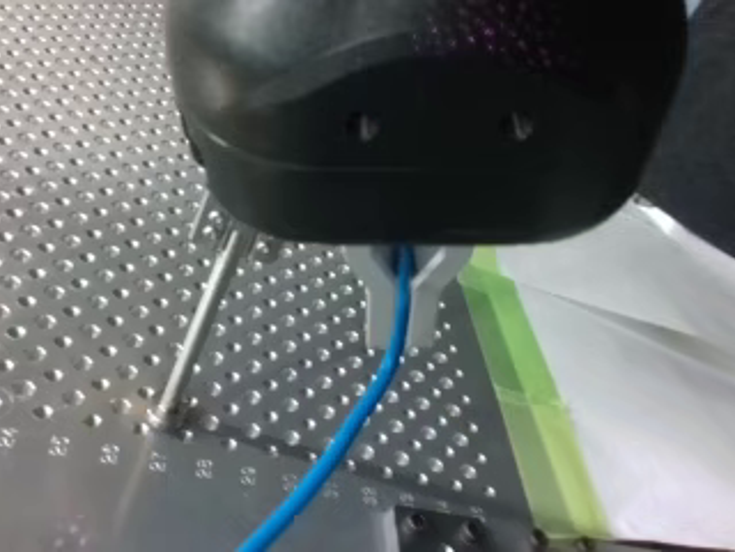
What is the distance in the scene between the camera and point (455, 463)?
368mm

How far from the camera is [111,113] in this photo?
18.44 inches

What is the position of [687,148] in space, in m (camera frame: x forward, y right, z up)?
(0.811, 0.363, 0.144)

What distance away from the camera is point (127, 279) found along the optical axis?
0.36 metres

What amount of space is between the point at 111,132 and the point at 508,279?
300 millimetres

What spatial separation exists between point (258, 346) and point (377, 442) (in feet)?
0.27

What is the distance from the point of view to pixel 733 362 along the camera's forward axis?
60.4 cm

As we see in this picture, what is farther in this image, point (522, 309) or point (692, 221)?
point (692, 221)

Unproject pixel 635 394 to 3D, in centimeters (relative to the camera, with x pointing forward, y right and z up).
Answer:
(49.4, 18.7, -8.3)

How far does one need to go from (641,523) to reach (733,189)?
1.689 ft

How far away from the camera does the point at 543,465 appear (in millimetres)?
395

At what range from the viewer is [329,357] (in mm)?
386

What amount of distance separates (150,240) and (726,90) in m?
0.66

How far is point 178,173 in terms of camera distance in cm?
45.3

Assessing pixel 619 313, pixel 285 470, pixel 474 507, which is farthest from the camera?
pixel 619 313

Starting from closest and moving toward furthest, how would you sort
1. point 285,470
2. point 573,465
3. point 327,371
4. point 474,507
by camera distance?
point 285,470 < point 474,507 < point 327,371 < point 573,465

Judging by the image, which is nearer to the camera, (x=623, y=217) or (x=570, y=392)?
(x=570, y=392)

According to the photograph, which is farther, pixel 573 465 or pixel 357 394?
pixel 573 465

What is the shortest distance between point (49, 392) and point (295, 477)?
11.4 cm

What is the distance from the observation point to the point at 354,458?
0.34 m

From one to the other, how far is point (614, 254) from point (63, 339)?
519mm

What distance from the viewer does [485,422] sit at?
0.40 m

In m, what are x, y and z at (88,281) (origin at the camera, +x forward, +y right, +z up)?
(0.351, -0.142, -0.003)
